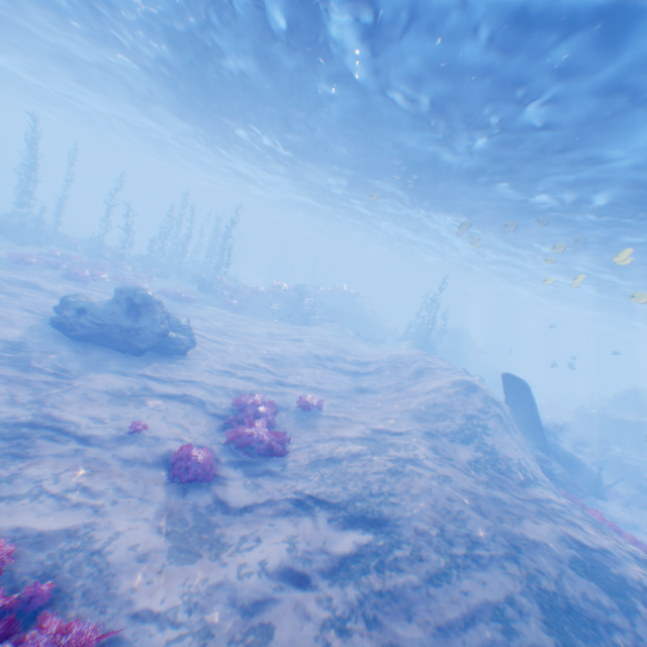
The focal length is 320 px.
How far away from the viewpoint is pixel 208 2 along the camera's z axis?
1112 cm

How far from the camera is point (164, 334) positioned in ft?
42.4

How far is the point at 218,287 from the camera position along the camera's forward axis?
27.8 meters

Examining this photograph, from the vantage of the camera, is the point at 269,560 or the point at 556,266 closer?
the point at 269,560

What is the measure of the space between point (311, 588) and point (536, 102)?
559 inches

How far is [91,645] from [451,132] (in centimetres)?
1742

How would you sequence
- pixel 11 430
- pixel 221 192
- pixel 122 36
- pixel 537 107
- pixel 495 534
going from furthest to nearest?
1. pixel 221 192
2. pixel 122 36
3. pixel 537 107
4. pixel 11 430
5. pixel 495 534

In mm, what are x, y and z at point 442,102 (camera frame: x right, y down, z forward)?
(4363, -8114, 11883)

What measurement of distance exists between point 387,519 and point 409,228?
31918 millimetres

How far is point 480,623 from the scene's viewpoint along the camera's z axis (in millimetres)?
4957

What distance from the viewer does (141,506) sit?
20.8ft

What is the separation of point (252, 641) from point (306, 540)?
1.85m

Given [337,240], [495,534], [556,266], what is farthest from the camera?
[337,240]

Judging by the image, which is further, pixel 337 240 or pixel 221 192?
pixel 337 240

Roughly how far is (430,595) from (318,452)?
4470mm

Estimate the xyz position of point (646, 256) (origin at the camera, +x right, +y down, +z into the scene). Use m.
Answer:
(18.92, -3.94, 18.95)

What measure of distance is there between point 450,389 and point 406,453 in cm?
475

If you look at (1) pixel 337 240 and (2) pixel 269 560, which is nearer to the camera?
(2) pixel 269 560

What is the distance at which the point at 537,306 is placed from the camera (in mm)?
59938

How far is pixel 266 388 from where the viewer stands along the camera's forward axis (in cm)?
1327

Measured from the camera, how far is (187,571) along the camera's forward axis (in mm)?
5430

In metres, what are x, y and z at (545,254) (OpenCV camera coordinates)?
(17.67, -5.52, 25.77)

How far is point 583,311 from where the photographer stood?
46.6 m
